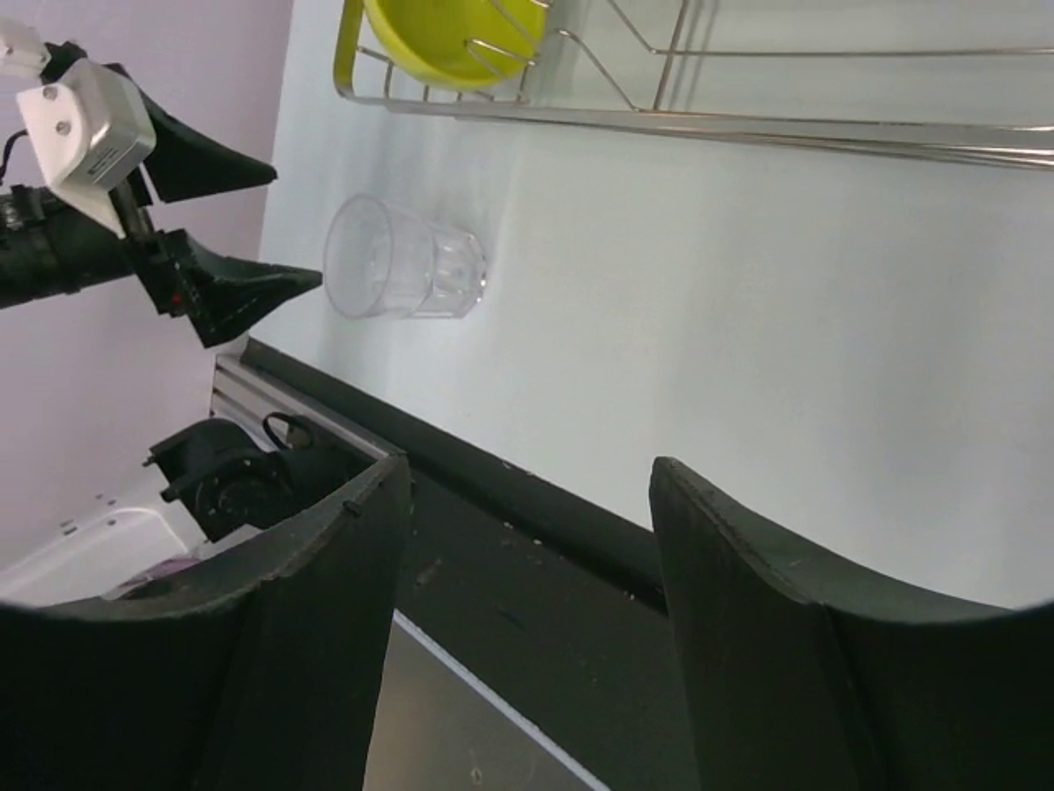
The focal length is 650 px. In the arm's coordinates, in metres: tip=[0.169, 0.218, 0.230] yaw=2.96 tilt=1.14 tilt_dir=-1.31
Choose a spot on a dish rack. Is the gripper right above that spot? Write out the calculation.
Dish rack: at (638, 83)
Spot straight below the gripper: (843, 457)
Offset right in the image ~ -0.100 m
Offset up in the image ~ 0.219 m
Image right, in the arm's axes = (cos(yaw), sin(yaw)) = (cos(2.96), sin(2.96)) = (-0.984, 0.181)
Image up, in the arm's axes = (-sin(yaw), cos(yaw)) = (-0.181, -0.984)
Move = offset right * image right + offset up * image up = -0.100 * (-0.984, 0.181) + 0.219 * (-0.181, -0.984) = (0.059, -0.234) m
New position = tip + move = (0.169, 0.218) + (0.059, -0.234) = (0.228, -0.016) m
Distance to move = sqrt(0.059**2 + (-0.234)**2) = 0.241 m
Lined up (within 0.02 m)? 0.241 >= 0.02, so no
